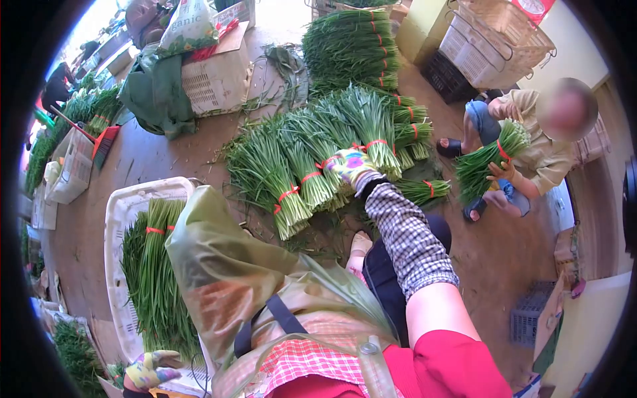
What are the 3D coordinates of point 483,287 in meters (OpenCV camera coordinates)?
(0.981, 0.506, 0.937)

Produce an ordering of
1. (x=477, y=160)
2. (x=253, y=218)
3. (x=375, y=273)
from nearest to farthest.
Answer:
1. (x=375, y=273)
2. (x=477, y=160)
3. (x=253, y=218)

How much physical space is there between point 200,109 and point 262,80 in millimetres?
428

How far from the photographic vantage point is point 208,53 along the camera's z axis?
0.563 metres

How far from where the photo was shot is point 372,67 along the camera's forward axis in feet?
3.268

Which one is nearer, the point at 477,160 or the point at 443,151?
the point at 477,160

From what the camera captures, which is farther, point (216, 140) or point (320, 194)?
point (216, 140)

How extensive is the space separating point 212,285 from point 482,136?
1.221 meters

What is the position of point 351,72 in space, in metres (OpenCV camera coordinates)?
(0.123, -0.748, 0.943)

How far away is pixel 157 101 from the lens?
654 mm

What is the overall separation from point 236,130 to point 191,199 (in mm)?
652

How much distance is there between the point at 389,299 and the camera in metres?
0.415

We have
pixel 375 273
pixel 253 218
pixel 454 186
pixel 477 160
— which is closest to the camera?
pixel 375 273

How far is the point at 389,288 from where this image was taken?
429 mm

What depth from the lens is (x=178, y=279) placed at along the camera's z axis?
0.314 m

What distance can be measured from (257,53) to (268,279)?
148.6 cm

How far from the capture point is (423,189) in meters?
0.914

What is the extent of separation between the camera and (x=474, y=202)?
96.1 centimetres

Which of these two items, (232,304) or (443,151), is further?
(443,151)

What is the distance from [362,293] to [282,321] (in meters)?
0.202

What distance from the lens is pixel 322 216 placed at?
0.980 metres

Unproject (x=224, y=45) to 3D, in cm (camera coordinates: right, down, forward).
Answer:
(-47.0, -72.7, 60.7)

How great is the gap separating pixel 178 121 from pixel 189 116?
8.0 centimetres
